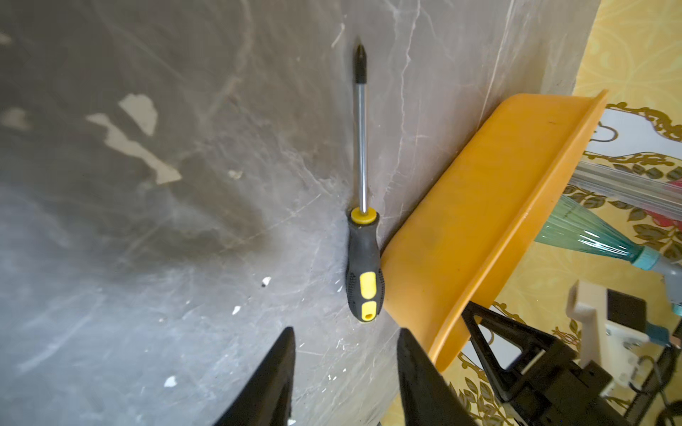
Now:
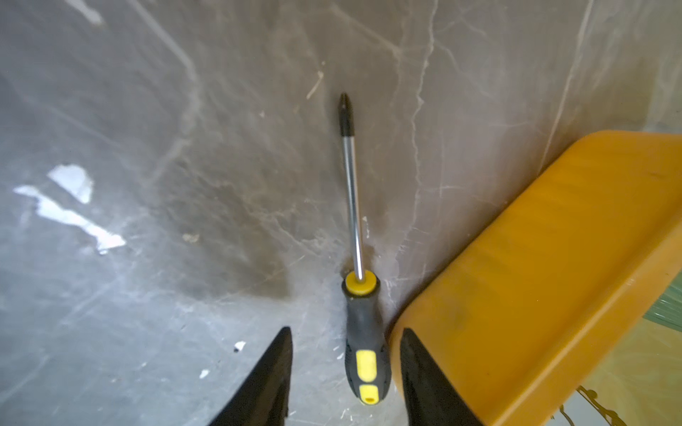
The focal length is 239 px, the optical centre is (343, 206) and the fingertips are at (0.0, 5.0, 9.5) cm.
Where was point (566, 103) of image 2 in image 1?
[497, 70]
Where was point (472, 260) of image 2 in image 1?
[437, 198]
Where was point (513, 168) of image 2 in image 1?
[462, 123]
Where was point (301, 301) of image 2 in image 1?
[315, 237]
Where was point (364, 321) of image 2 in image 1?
[369, 246]
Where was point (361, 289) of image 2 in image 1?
[366, 219]
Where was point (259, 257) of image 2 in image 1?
[287, 195]
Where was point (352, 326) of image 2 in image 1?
[358, 253]
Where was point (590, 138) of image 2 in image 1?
[513, 99]
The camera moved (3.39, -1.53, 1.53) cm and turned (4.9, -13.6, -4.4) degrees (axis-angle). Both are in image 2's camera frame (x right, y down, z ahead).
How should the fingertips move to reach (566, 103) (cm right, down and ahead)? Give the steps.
Same point in image 1: (497, 70)
Lens distortion: small
Without the rotation = (497, 70) rotated by (-4.9, 13.6, 4.4) degrees = (595, 86)
Shift in x = 595 - 566 = 29 px
Pixels from centre = 595 - 343 = 252 px
Depth = (focal length · move right - pixels from centre · move ahead) / shift = (239 · 3.39 - 252 · 1.53) / 29 = (810.21 - 385.56) / 29 = 424.65 / 29 = 14.6 cm
Right of the camera ≈ 13.7 cm
Down from the camera ≈ -5.9 cm
From the fingertips = (right, down, depth) - fingertips = (13.7, -5.9, 14.6) - (0.0, 5.0, 9.5) = (13.7, -10.9, 5.1) cm
Is that point where the fingertips would close? no
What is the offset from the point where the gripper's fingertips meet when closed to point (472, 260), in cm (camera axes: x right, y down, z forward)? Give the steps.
Same point in image 1: (437, 198)
Lens distortion: small
Without the rotation = (437, 198) rotated by (-4.9, 13.6, 4.4) degrees = (511, 229)
Shift in x = 511 - 472 = 39 px
Pixels from centre = 511 - 343 = 168 px
Depth = (focal length · move right - pixels from centre · move ahead) / shift = (239 · 3.39 - 168 · 1.53) / 39 = (810.21 - 257.04) / 39 = 553.17 / 39 = 14.2 cm
Right of the camera ≈ 7.7 cm
Down from the camera ≈ 3.0 cm
From the fingertips = (right, down, depth) - fingertips = (7.7, 3.0, 14.2) - (0.0, 5.0, 9.5) = (7.7, -2.0, 4.7) cm
Is that point where the fingertips would close? no
